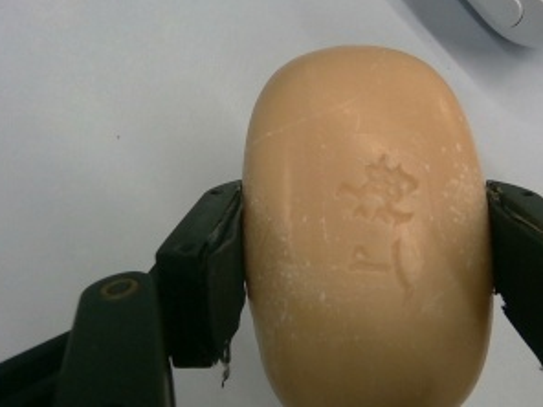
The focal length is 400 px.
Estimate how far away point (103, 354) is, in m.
0.052
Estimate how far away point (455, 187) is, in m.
0.083
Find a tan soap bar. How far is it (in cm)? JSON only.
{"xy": [367, 255], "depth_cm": 7.6}
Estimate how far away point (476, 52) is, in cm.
24.2
